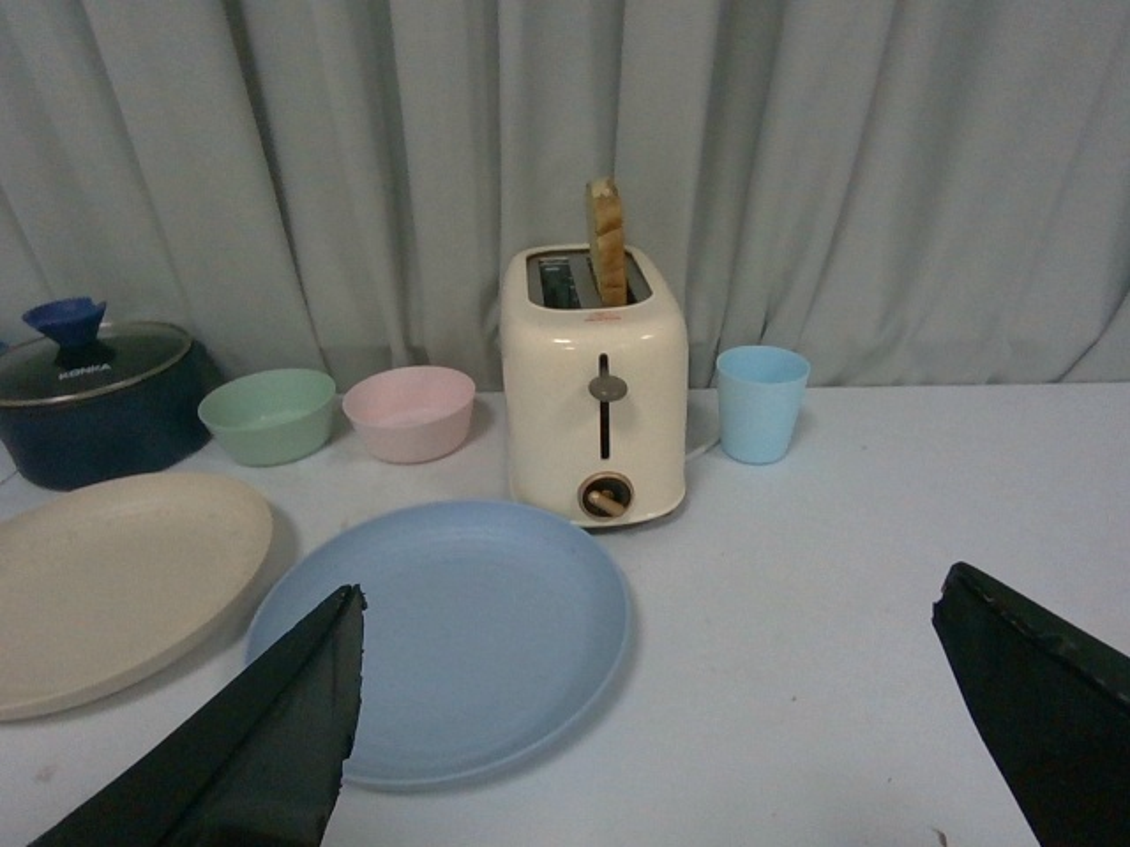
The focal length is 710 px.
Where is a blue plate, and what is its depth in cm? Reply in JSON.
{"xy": [500, 609], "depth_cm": 45.5}
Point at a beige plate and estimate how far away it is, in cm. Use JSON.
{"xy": [128, 569], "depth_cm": 49.6}
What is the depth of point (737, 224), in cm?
62.2
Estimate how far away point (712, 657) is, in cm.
42.3
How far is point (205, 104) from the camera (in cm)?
55.2
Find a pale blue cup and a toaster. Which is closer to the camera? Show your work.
Pale blue cup: at (779, 383), depth ~ 55.0 cm
Toaster: at (594, 371), depth ~ 45.3 cm
Compare the depths: 45.3 < 55.0
Closer: toaster
